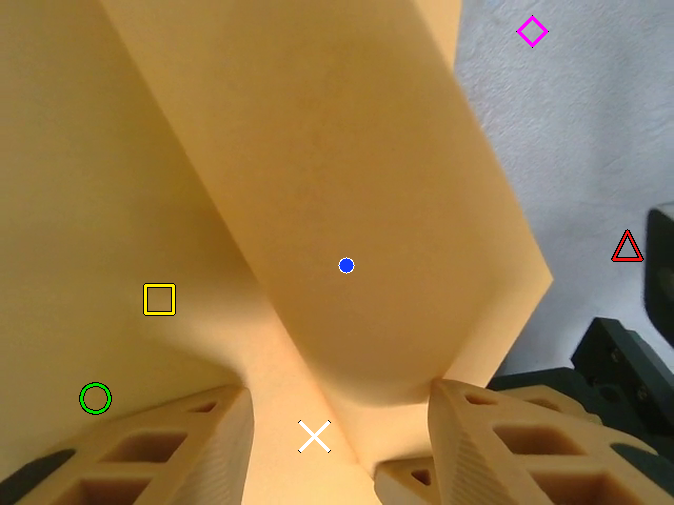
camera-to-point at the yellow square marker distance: 0.068 metres
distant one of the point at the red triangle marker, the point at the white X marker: The point at the red triangle marker
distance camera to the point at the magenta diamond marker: 0.095 metres
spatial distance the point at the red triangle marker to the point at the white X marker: 0.164 metres
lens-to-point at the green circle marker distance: 0.070 metres
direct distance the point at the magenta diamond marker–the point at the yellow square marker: 0.099 metres
